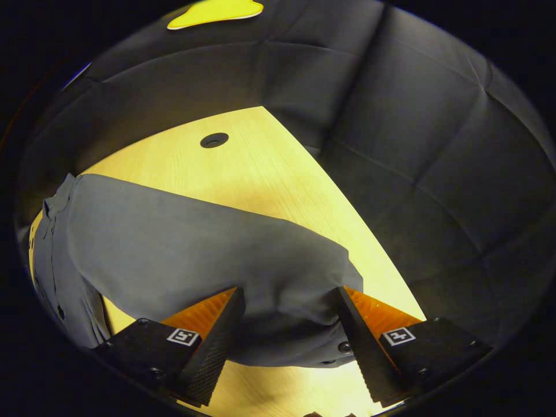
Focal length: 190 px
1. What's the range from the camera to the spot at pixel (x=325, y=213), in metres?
Roughly 0.203 metres.
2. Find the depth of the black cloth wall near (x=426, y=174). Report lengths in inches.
I'd say 11.8 inches.
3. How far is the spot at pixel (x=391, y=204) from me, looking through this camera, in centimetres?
It's about 37.3 centimetres away.
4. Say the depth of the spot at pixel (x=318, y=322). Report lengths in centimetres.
The depth is 12.4 centimetres.
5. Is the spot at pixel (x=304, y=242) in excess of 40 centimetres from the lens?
nope
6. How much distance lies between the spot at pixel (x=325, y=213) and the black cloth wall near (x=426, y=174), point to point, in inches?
It's about 11.7 inches.
